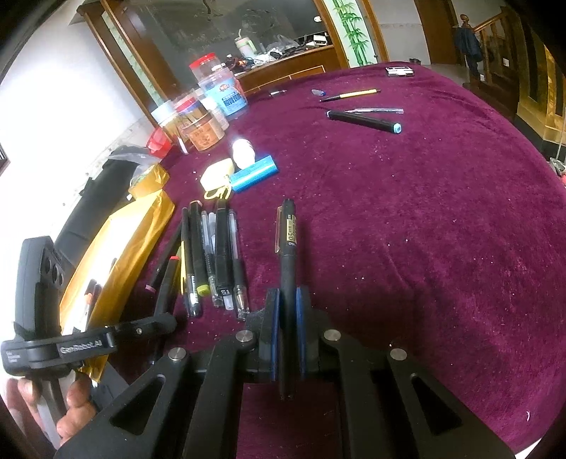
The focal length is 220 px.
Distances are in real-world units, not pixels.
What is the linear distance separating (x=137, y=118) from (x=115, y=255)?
1789mm

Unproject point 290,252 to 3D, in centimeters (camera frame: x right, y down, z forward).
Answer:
(0.4, 0.9, 13.8)

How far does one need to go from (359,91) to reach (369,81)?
96 mm

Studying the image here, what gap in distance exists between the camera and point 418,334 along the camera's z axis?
109 mm

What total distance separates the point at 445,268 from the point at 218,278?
182 mm

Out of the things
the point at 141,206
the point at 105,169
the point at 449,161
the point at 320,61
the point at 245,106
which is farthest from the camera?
the point at 105,169

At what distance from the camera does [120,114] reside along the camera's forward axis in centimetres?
120.4

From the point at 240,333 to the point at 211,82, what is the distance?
63.8 centimetres

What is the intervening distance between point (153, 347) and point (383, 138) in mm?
369

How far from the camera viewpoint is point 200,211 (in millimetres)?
266

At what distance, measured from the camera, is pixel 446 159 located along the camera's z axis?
0.599ft

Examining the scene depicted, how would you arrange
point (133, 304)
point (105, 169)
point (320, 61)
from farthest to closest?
point (105, 169), point (320, 61), point (133, 304)

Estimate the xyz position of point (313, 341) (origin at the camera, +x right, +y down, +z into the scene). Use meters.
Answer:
(0.011, 0.040, 0.076)

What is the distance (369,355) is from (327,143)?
0.279 m

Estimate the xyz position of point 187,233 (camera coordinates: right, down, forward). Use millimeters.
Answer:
(-111, -6, 235)

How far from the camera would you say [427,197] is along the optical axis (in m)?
0.166

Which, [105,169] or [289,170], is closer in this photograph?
[289,170]

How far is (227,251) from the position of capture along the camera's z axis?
7.94 inches

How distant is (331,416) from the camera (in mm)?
97

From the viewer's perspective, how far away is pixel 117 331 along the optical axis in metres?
0.111

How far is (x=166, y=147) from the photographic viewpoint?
102.3cm

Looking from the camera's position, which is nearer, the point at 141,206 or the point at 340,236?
the point at 340,236

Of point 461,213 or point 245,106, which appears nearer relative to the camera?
point 461,213
